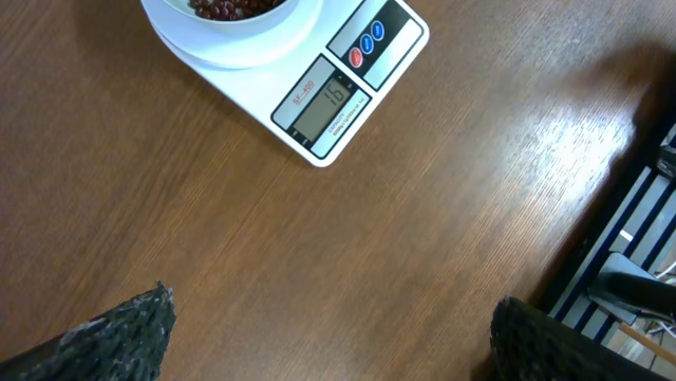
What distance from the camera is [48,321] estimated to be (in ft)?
0.937

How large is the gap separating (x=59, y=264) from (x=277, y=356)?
200mm

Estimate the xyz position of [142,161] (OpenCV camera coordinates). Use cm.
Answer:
(-16.8, -2.5, 29.1)

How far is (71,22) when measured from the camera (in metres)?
0.288

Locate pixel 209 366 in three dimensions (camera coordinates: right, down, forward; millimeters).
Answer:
(-111, 151, 293)

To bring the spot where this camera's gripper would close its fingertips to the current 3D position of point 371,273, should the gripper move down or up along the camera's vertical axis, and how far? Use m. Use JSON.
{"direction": "down", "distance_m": 0.038}

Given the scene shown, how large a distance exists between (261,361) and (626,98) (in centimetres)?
40.9

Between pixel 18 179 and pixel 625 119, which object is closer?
pixel 18 179

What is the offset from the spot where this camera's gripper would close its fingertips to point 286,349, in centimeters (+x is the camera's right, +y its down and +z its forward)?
(-4.4, 10.4, 20.2)

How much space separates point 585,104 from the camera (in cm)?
31.3

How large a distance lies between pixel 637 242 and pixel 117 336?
1.266ft

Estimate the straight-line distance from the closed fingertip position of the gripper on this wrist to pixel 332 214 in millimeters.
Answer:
205

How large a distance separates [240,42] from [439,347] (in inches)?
11.96

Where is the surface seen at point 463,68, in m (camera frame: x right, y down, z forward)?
(0.112, -0.110, 0.307)

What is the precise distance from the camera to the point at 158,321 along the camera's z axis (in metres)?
0.089

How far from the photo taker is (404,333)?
0.996 feet

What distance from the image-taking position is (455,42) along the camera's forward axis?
30.6cm

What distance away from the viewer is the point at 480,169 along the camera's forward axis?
30.8 cm

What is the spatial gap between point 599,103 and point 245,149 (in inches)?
12.81

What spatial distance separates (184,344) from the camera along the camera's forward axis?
0.292 metres

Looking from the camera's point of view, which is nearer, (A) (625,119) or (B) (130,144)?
(B) (130,144)

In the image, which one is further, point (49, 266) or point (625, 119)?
point (625, 119)

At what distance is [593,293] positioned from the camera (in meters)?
0.291

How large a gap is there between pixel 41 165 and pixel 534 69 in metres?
0.440

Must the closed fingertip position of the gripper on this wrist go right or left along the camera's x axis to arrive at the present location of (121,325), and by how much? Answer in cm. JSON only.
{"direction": "left", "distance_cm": 4.6}
